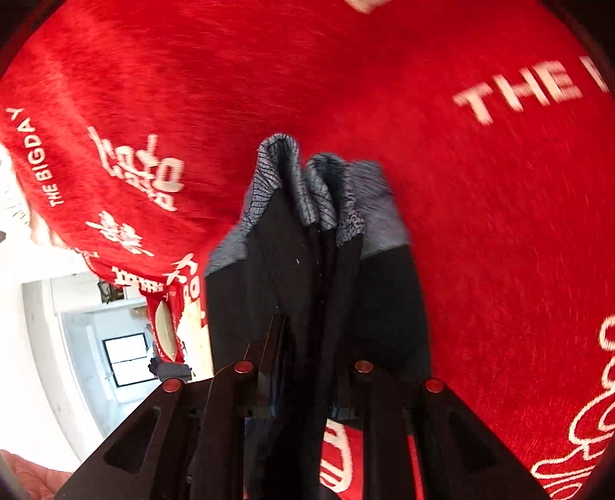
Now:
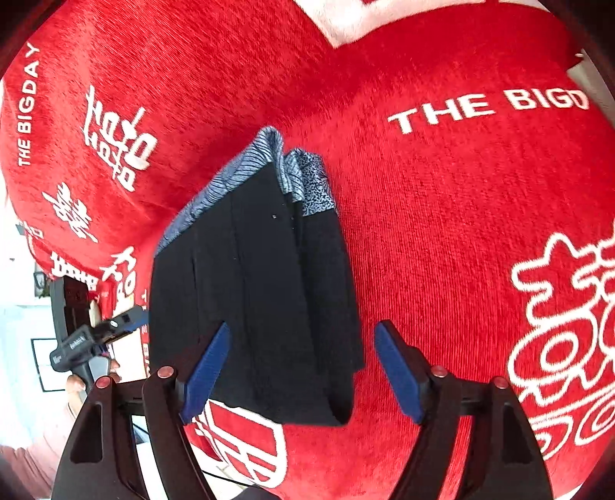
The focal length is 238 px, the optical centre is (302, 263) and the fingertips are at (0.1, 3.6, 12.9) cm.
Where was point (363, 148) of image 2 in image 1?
[430, 142]
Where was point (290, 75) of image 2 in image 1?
[315, 58]
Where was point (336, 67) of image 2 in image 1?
[372, 37]
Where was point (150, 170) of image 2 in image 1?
[186, 190]
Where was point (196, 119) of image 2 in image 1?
[216, 132]
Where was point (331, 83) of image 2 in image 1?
[371, 58]
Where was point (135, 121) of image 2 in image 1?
[150, 148]
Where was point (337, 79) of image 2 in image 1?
[377, 52]
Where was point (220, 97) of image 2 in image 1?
[235, 103]
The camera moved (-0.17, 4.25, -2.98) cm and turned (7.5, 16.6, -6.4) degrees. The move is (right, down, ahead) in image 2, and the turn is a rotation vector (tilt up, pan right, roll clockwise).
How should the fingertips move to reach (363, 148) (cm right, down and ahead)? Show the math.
In image 1: (430, 142)
Lens distortion: large, but it mostly cancels out here
With the camera's turn undone = (430, 142) rotated by (-7.5, -16.6, 6.4) degrees = (356, 198)
Shift in y = 198 - 148 = 50 px
Pixels from centre = 198 - 263 = -65 px
Depth = (focal length * move down - pixels from centre * move ahead) / shift = (238 * 4.25 - (-65) * (-2.98)) / 50 = (1011.5 - 193.7) / 50 = 817.8 / 50 = 16.4 cm
Right of the camera ~ 4.7 cm
Down from the camera ~ -8.9 cm
Offset = (right, down, depth) - fingertips = (4.7, -8.9, 16.4) - (0.1, 3.6, 12.9) = (4.6, -12.5, 3.5) cm
Is that point where the fingertips would close? no
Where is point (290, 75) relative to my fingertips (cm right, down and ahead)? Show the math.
In image 1: (315, 58)
Lens distortion: too large to triangulate
Depth by eye ~ 14.3 cm
Right of the camera ~ -1.0 cm
Down from the camera ~ -14.6 cm
Offset = (right, down, depth) - fingertips = (-1.0, -14.6, 14.3) - (0.1, 3.6, 12.9) = (-1.1, -18.2, 1.4) cm
Is that point where the fingertips would close? no
